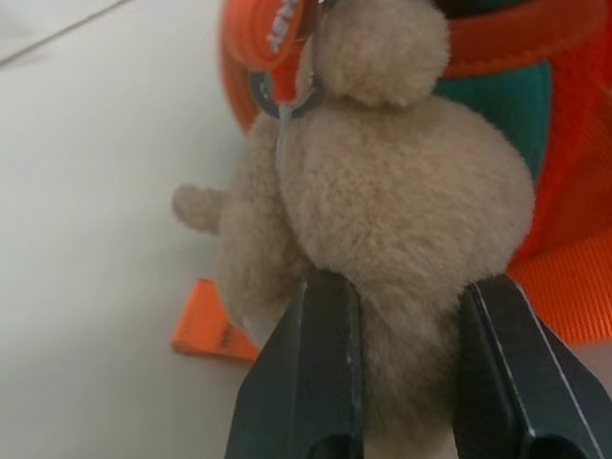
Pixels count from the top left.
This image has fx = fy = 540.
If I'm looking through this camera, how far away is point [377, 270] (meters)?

Roughly 0.078 m.

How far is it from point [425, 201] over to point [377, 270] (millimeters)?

Roughly 13 mm.

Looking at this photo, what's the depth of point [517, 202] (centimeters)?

Roughly 8.7 cm.

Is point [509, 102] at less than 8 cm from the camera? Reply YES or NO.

NO.

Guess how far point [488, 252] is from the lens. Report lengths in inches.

Roughly 3.2 in.

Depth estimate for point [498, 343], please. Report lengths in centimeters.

Roughly 6.7 cm.

